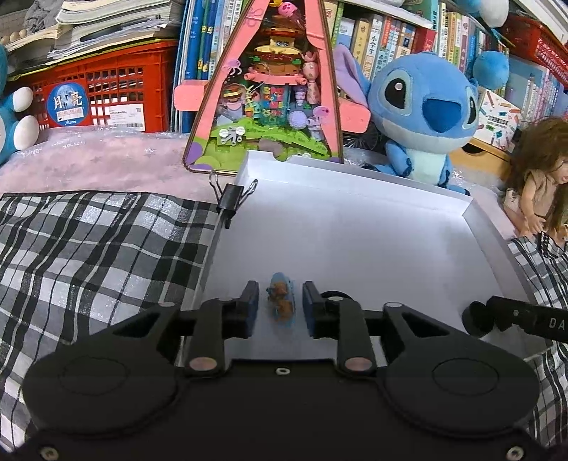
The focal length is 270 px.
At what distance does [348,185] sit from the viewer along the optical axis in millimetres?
279

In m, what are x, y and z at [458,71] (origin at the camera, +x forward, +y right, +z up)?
(0.220, 0.207, 0.177)

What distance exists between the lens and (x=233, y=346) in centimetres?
14.3

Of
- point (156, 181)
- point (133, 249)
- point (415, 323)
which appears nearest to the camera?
point (415, 323)

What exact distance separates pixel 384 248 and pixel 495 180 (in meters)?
0.37

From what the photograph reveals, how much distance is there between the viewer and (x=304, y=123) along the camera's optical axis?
0.855ft

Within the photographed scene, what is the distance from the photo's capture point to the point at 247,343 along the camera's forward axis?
147 millimetres

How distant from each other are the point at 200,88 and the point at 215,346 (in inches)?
11.16

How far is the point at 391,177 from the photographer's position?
0.912ft

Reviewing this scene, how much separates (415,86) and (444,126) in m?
0.05

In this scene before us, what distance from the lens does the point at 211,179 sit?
0.899ft

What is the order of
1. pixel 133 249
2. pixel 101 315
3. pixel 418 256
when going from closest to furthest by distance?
pixel 101 315 < pixel 133 249 < pixel 418 256

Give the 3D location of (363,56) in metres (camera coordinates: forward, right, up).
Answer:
(0.328, 0.122, 0.250)

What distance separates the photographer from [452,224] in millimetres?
278

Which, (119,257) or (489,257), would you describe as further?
(489,257)

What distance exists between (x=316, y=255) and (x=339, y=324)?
5.08 inches

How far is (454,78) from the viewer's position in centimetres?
21.3

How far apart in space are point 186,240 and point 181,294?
5.1cm

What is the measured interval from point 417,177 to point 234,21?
1.009 ft

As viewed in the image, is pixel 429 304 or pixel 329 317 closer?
pixel 329 317

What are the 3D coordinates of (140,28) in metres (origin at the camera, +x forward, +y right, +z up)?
(0.220, -0.171, 0.235)

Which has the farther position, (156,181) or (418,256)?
(156,181)

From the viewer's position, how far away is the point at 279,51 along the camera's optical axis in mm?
220
